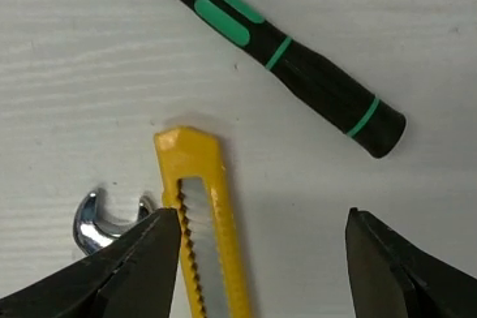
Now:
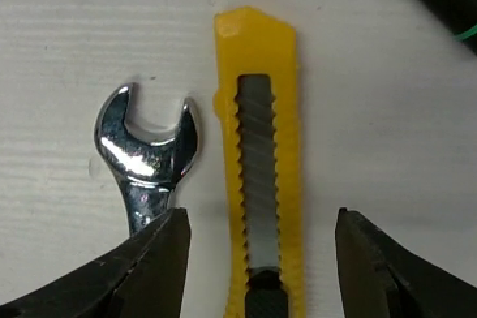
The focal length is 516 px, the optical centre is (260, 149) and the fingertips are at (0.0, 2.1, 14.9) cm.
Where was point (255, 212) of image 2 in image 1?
[206, 284]
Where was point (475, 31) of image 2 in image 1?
[358, 129]
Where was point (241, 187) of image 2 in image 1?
[191, 264]
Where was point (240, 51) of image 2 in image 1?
[177, 159]
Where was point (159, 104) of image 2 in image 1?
[122, 203]
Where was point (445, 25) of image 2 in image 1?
[335, 126]
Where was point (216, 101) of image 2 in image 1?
[164, 199]
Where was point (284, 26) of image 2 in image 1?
[210, 138]
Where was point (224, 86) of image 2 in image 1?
[168, 188]
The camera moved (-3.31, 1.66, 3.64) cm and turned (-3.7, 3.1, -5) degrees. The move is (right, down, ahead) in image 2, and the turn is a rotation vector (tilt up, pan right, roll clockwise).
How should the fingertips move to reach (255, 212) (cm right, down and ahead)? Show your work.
In image 1: (206, 284)
Lens distortion: small
With the camera's turn undone = (206, 284) rotated by (3.7, -3.1, 5) degrees = (169, 244)
Disparity in x = 169 - 255 = -86 px
Pixels from centre = 169 - 260 = -91 px
Depth = (focal length · move right - pixels from centre · move ahead) / disparity = (516 · (-3.31) - (-91) · 3.64) / (-86) = (-1707.96 - (-331.24)) / (-86) = -1376.72 / (-86) = 16.0 cm
Right of the camera = (x - centre x) · depth / focal length = (255 - 260) · 16.0 / 516 = -0.2 cm
Down from the camera = (y - centre y) · depth / focal length = (212 - 149) · 16.0 / 516 = 2.0 cm
From the fingertips = (right, down, depth) - fingertips = (-0.2, 2.0, 16.0) - (0.0, 2.1, 14.9) = (-0.2, -0.1, 1.1) cm
Would closing now pinch that exact spot? maybe
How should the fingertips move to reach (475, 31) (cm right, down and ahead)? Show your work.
In image 1: (358, 129)
Lens distortion: small
With the camera's turn undone = (358, 129) rotated by (3.7, -3.1, 5) degrees = (333, 103)
Disparity in x = 333 - 475 = -142 px
Pixels from centre = 333 - 260 = 73 px
Depth = (focal length · move right - pixels from centre · move ahead) / disparity = (516 · (-3.31) - 73 · 3.64) / (-142) = (-1707.96 - 265.72) / (-142) = -1973.68 / (-142) = 13.9 cm
Right of the camera = (x - centre x) · depth / focal length = (475 - 260) · 13.9 / 516 = 5.8 cm
Down from the camera = (y - centre y) · depth / focal length = (31 - 149) · 13.9 / 516 = -3.2 cm
From the fingertips = (right, down, depth) - fingertips = (5.8, -3.2, 13.9) - (0.0, 2.1, 14.9) = (5.8, -5.3, -1.0) cm
Would closing now pinch that exact spot? no
